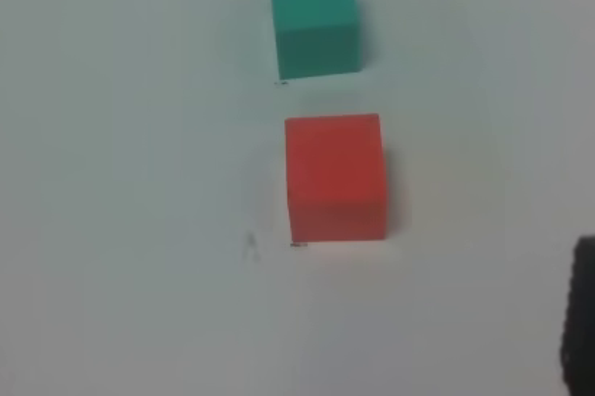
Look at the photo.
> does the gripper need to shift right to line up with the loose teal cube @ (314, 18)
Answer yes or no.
Yes
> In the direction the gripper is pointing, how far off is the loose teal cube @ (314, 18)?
10.8 inches more.
